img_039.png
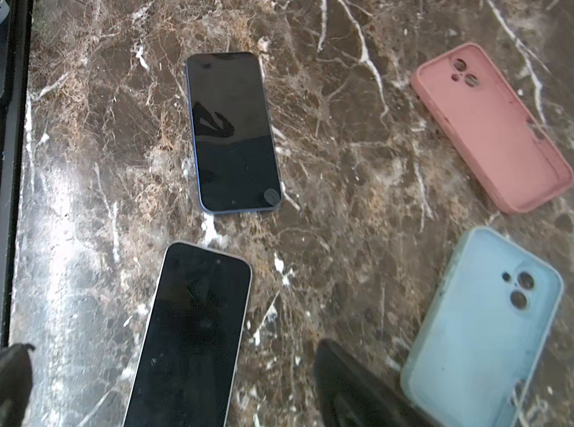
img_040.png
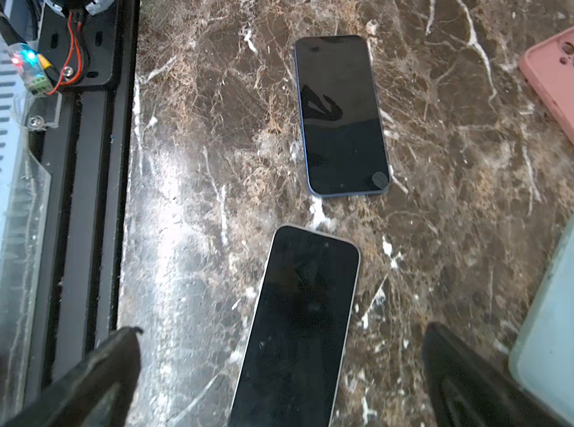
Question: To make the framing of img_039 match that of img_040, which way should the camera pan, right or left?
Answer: left

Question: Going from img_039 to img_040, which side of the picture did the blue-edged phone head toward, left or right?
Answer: right

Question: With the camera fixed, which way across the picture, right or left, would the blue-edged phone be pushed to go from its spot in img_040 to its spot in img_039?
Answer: left

